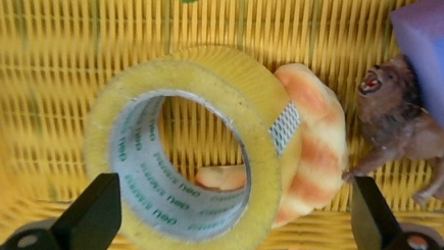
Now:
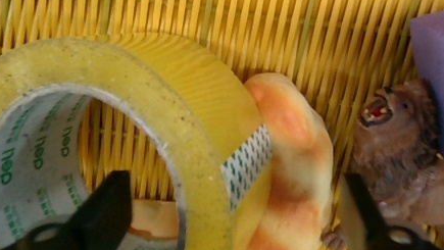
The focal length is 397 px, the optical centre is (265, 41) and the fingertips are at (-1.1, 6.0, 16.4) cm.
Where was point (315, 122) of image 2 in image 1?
[329, 95]
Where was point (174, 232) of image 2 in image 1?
[237, 183]
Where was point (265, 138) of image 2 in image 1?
[294, 110]
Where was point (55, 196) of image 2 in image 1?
[152, 168]
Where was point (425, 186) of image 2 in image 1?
[413, 132]
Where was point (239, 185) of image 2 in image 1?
[281, 141]
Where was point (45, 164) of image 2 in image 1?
[142, 147]
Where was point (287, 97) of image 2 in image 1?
[306, 80]
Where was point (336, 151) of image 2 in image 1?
[347, 115]
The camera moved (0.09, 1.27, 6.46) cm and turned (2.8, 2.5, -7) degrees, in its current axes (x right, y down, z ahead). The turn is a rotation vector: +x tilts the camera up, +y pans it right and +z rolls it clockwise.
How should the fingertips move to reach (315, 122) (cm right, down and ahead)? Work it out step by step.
In image 1: (329, 95)
Lens distortion: small, but the point shifts too little to triangulate reliably
Depth by eye ≈ 17.2 cm
Right of the camera = (x - centre x) × depth / focal length = (315 - 265) × 17.2 / 397 = 2.2 cm
Down from the camera = (y - centre y) × depth / focal length = (122 - 41) × 17.2 / 397 = 3.5 cm
From the fingertips = (right, down, depth) - fingertips = (2.2, 3.5, 17.2) - (-1.1, 6.0, 16.4) = (3.3, -2.5, 0.8) cm
Between the fingers? no
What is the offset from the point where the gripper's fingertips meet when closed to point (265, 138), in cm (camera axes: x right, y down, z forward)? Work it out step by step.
In image 1: (294, 110)
Lens distortion: small
Without the rotation = (294, 110) rotated by (-2.8, -2.5, 7) degrees = (267, 132)
Disparity in y = 132 - 138 = -6 px, too small to triangulate
Depth by eye ≈ 15.8 cm
Right of the camera = (x - centre x) × depth / focal length = (265 - 265) × 15.8 / 397 = 0.0 cm
Down from the camera = (y - centre y) × depth / focal length = (138 - 41) × 15.8 / 397 = 3.9 cm
From the fingertips = (right, down, depth) - fingertips = (0.0, 3.9, 15.8) - (-1.1, 6.0, 16.4) = (1.1, -2.1, -0.6) cm
Between the fingers? no
